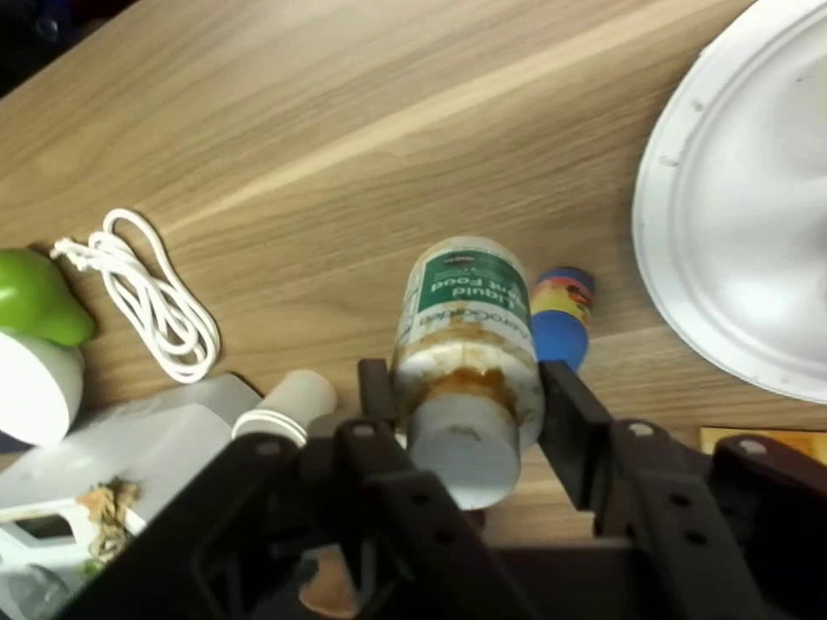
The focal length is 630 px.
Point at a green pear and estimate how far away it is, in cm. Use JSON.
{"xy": [25, 293], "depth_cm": 46.4}
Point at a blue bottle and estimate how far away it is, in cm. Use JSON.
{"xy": [560, 322], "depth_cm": 30.5}
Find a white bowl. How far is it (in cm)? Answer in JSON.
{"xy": [16, 384], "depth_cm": 53.0}
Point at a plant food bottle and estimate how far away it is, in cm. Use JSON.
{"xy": [473, 293], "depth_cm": 17.7}
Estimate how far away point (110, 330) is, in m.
0.524
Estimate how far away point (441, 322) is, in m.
0.167
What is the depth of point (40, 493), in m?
0.436
